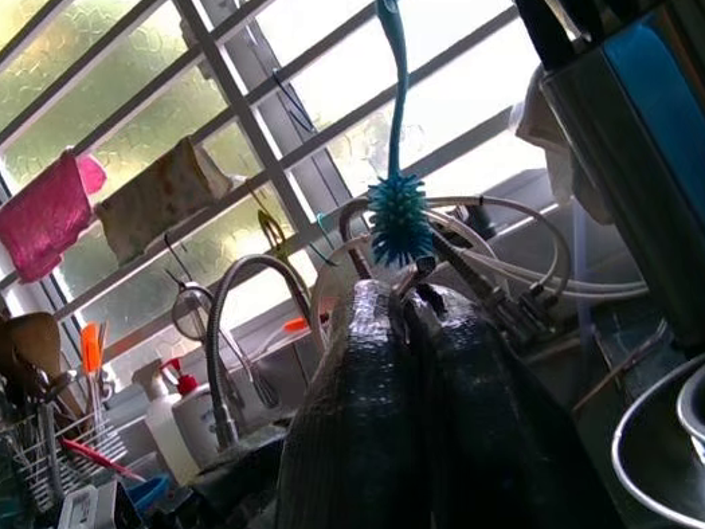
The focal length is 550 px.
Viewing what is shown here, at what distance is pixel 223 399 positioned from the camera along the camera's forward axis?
0.56 m

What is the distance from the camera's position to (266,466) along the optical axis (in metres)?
0.24

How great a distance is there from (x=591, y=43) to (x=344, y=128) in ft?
1.26

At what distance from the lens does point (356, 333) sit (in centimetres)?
7.3

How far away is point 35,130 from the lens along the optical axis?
915mm

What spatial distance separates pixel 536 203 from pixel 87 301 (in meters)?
0.73

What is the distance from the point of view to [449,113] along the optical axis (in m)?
0.68

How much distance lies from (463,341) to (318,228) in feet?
2.21

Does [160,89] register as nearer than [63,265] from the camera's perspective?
Yes

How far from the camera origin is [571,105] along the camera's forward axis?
1.283ft

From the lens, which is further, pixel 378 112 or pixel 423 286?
pixel 378 112

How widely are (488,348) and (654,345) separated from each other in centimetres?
43.3

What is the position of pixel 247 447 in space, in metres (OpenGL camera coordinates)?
(-0.050, -0.087, -0.251)

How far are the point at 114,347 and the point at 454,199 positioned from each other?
656mm

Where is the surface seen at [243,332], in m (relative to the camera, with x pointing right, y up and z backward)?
(-0.170, -0.105, -0.827)

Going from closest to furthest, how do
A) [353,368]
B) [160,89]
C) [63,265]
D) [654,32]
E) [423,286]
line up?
1. [353,368]
2. [423,286]
3. [654,32]
4. [160,89]
5. [63,265]

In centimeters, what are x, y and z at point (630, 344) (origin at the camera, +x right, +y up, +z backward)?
(24.3, -7.0, -46.7)

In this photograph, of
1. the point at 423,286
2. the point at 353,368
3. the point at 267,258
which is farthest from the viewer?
the point at 267,258

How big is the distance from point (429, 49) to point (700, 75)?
37.7cm

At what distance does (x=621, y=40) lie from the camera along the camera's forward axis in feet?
1.17

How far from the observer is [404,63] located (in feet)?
1.97

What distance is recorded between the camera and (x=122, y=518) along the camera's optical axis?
0.746 feet
